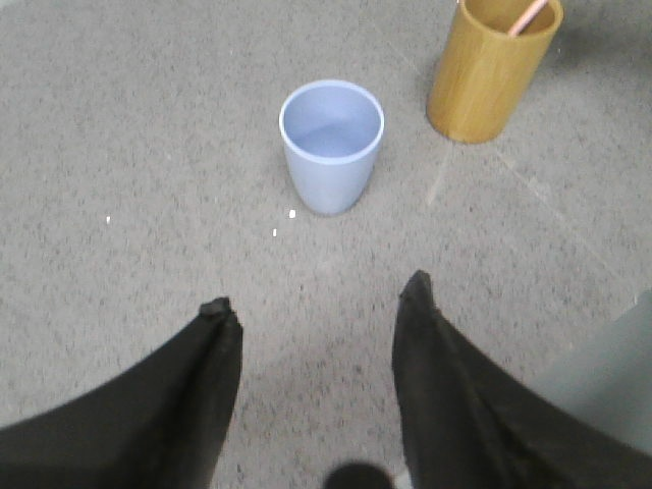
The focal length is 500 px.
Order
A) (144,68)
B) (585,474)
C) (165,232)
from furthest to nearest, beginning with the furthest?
(144,68)
(165,232)
(585,474)

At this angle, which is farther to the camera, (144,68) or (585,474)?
(144,68)

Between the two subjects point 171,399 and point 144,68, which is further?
point 144,68

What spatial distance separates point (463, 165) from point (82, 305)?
359 mm

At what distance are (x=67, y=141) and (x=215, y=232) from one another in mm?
183

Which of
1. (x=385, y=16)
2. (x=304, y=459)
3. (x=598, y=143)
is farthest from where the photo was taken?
(x=385, y=16)

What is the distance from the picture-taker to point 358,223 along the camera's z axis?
449 millimetres

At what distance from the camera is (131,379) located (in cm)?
8.0

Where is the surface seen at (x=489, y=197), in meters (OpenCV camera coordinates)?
(0.151, -0.023, 0.464)

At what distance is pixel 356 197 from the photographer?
0.433 m

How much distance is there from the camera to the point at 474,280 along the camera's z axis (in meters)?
0.424

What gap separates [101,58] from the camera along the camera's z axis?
0.543 metres

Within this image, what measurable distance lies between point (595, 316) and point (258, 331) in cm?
27.4

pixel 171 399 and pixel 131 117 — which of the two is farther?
pixel 131 117

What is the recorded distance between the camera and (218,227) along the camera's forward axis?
0.445 m

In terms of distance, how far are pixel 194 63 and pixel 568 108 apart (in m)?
0.396

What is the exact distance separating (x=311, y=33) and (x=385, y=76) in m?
0.104

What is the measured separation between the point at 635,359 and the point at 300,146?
1.055ft

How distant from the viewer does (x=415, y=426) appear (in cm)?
10.5

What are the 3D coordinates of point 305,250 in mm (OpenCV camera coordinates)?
(-19, 25, 436)

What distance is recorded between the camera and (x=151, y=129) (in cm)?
49.8

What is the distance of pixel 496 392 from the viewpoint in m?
0.080

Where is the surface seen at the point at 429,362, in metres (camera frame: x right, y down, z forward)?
(0.021, 0.028, 0.101)
